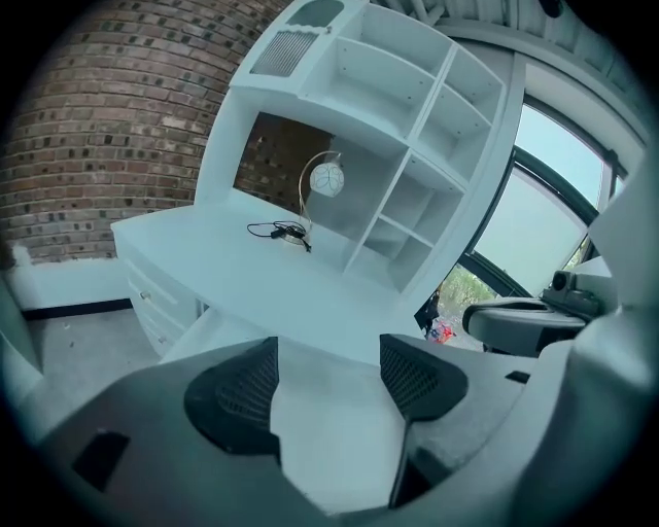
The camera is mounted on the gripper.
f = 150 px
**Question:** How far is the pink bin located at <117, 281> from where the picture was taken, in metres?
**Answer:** No pink bin in view.

